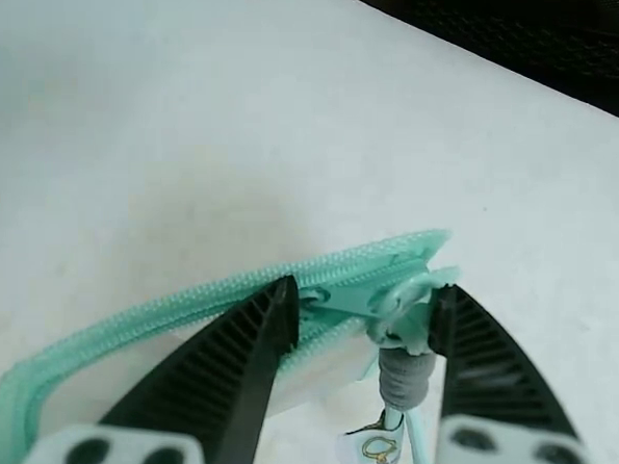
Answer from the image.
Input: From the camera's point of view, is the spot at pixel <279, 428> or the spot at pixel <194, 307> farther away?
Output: Of the spot at pixel <194, 307> and the spot at pixel <279, 428>, the more remote from the camera is the spot at pixel <279, 428>.
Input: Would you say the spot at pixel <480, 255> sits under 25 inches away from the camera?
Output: yes
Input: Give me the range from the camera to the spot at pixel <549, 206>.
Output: The estimated depth of the spot at pixel <549, 206> from the camera is 12.4 inches.
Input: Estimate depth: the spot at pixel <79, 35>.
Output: The z-distance from the camera to the spot at pixel <79, 35> is 13.9 inches.
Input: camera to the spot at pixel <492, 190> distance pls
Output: Looking through the camera, the spot at pixel <492, 190> is about 12.6 inches away.
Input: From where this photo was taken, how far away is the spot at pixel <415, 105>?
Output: The depth of the spot at pixel <415, 105> is 13.3 inches.
